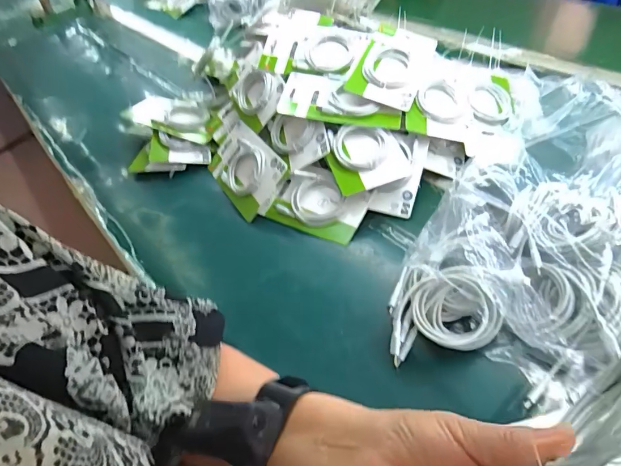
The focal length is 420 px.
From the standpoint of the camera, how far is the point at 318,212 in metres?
0.597

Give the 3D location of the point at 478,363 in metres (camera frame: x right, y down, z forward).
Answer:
(0.172, 0.133, 0.425)

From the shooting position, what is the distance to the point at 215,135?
0.754 m

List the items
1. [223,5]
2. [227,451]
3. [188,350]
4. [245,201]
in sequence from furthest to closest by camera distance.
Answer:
[223,5], [245,201], [188,350], [227,451]

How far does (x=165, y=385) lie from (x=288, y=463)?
0.106 m

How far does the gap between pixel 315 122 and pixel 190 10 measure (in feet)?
3.729

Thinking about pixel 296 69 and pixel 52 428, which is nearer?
pixel 52 428

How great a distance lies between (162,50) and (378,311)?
1.061m

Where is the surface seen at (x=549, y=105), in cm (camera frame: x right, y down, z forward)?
(31.2, -16.6, 53.2)

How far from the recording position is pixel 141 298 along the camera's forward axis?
0.315 metres

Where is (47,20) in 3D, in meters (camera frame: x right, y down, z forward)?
(-0.898, -0.727, 1.464)

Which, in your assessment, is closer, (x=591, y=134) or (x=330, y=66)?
(x=591, y=134)

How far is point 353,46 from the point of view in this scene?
0.688m

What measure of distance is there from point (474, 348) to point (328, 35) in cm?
54.1

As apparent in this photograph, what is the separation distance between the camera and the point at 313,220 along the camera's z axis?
587 millimetres

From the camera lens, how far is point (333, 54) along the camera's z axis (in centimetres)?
68.7

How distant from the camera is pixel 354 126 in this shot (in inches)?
23.91

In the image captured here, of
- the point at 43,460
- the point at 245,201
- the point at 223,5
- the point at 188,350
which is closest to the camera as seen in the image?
the point at 43,460

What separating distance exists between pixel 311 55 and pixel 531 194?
1.364 feet

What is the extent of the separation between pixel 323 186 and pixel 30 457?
1.553ft

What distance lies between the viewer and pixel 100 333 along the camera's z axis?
10.53 inches

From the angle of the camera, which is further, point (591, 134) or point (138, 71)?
point (138, 71)

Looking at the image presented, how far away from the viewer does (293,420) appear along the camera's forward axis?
11.03 inches
